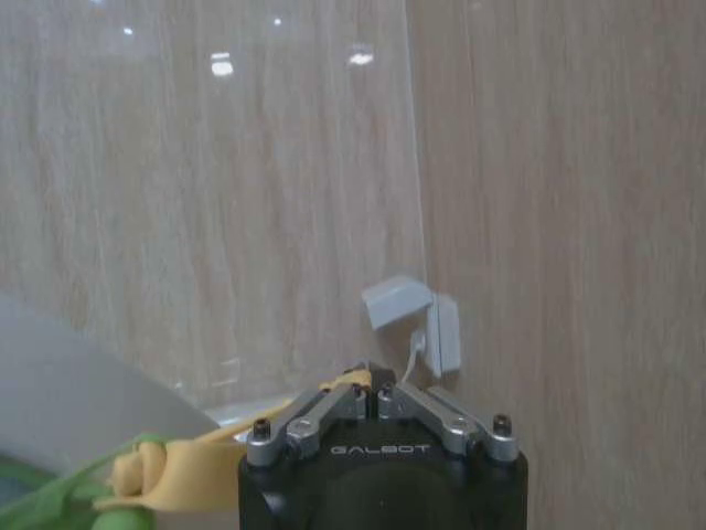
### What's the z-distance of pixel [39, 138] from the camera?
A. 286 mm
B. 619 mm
B. 619 mm

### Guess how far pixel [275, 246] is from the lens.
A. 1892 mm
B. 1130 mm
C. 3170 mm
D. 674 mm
D. 674 mm

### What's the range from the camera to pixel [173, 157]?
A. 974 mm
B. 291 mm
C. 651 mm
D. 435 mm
C. 651 mm

